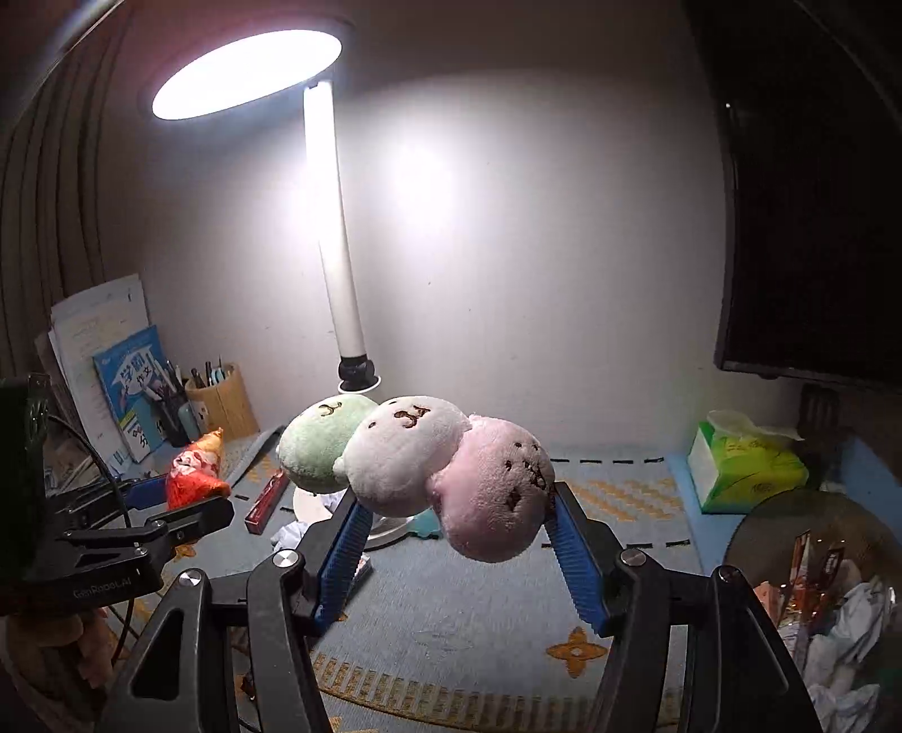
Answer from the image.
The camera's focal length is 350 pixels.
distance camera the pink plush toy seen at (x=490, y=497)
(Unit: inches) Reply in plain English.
The distance between the lens and the pink plush toy seen at (x=490, y=497) is 3.5 inches.

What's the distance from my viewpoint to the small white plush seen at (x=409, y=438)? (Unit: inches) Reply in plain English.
The small white plush seen at (x=409, y=438) sits 3.8 inches from the camera.

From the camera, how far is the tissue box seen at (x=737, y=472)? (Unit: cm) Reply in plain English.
From the viewpoint of this photo, the tissue box seen at (x=737, y=472) is 23.7 centimeters away.

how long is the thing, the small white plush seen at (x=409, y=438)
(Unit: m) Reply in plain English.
The object referred to as the small white plush seen at (x=409, y=438) is roughly 0.039 meters long.

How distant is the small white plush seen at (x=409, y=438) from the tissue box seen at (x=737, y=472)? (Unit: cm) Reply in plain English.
From the tissue box seen at (x=737, y=472) to the small white plush seen at (x=409, y=438) it is 31.8 centimeters.

